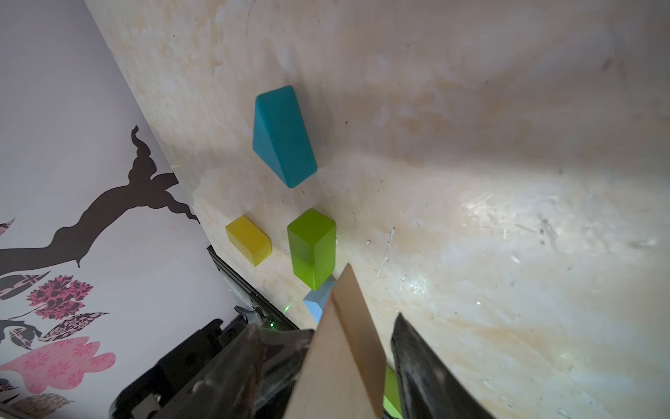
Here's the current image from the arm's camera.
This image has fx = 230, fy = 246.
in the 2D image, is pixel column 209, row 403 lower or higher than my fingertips lower
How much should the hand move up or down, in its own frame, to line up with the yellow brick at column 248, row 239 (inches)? down: 3.6
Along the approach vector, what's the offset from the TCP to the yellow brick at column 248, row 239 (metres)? 0.191
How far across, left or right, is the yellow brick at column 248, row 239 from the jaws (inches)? left: 4.1
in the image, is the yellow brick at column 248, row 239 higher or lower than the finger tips higher
